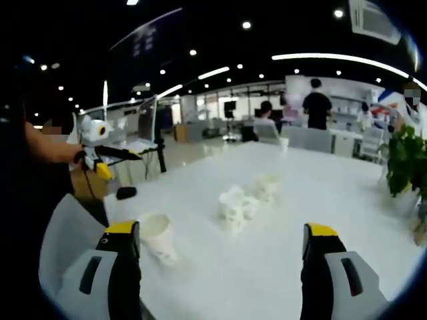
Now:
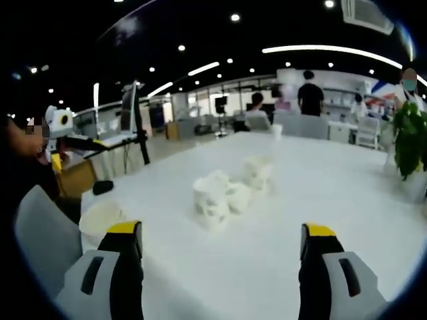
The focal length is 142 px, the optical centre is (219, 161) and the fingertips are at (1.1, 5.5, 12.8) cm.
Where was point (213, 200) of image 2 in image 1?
[234, 210]
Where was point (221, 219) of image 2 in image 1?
[239, 224]
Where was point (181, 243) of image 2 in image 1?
[207, 241]
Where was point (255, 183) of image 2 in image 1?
[264, 196]
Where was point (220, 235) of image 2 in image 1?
[237, 237]
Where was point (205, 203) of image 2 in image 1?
[228, 212]
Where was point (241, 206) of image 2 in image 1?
[252, 214]
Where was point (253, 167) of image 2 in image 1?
[262, 184]
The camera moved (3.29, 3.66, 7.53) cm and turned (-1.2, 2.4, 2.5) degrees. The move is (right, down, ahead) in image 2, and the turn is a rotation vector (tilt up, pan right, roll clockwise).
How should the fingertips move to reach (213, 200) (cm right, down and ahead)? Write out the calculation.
Same point in image 1: (234, 210)
Lens distortion: small
Without the rotation = (234, 210) rotated by (1.2, -2.4, -2.5) degrees = (230, 206)
Disparity in x = 230 - 213 = 17 px
Pixels from centre = 230 - 219 = 11 px
Depth = (focal length · move right - pixels from centre · move ahead) / disparity = (142 · 3.29 - 11 · 7.53) / 17 = (467.18 - 82.83) / 17 = 384.35 / 17 = 22.6 cm
Right of the camera ≈ -0.9 cm
Down from the camera ≈ 6.5 cm
From the fingertips = (right, down, depth) - fingertips = (-0.9, 6.5, 22.6) - (1.1, 5.5, 12.8) = (-2.0, 1.0, 9.8) cm
Between the fingers? no
